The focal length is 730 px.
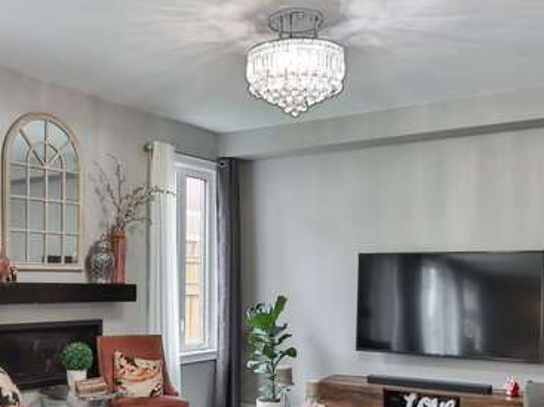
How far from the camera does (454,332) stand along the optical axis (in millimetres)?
5670

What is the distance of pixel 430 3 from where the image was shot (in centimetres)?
377

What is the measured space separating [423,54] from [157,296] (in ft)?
8.53

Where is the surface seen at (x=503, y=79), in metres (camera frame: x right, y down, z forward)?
(1.49, -0.79, 5.17)

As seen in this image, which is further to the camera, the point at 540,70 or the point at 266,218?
the point at 266,218

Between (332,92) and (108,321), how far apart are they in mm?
2506

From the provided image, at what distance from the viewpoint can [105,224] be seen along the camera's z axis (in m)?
5.40

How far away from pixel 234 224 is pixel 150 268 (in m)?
1.22

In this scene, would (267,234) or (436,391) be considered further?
(267,234)

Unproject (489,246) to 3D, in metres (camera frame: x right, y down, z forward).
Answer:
(1.61, 0.34, 5.73)

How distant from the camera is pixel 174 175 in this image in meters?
5.99

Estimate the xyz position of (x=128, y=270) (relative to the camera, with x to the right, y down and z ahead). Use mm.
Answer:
(-1109, 513, 5538)

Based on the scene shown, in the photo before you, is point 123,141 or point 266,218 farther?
point 266,218

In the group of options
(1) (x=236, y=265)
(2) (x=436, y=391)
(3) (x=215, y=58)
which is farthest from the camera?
(1) (x=236, y=265)

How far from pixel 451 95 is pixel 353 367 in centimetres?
229

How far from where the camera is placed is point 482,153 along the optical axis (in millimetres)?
5845

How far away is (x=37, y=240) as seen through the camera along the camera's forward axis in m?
4.80

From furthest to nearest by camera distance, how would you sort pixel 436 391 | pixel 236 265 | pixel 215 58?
1. pixel 236 265
2. pixel 436 391
3. pixel 215 58

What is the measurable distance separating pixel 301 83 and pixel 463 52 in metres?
1.28

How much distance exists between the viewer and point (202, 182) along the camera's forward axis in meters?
6.71

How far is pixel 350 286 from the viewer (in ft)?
20.6

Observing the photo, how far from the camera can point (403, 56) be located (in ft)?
15.1

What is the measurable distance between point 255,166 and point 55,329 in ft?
8.79
